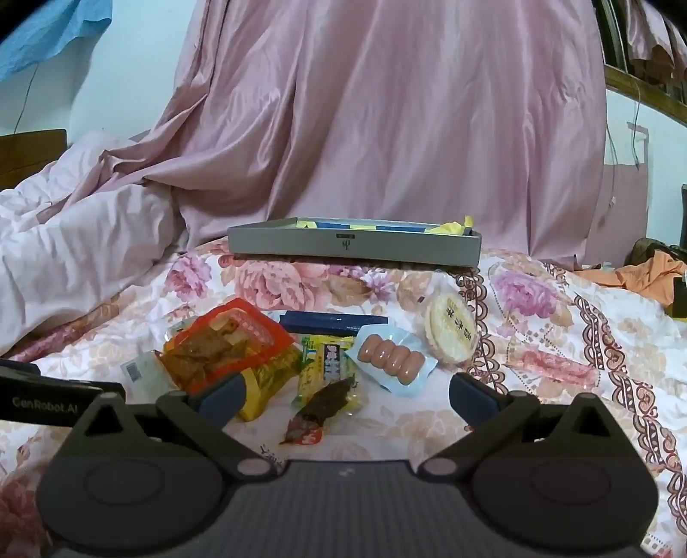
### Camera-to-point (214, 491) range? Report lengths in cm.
4.5 cm.

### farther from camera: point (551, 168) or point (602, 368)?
Point (551, 168).

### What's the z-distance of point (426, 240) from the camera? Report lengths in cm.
35.7 cm.

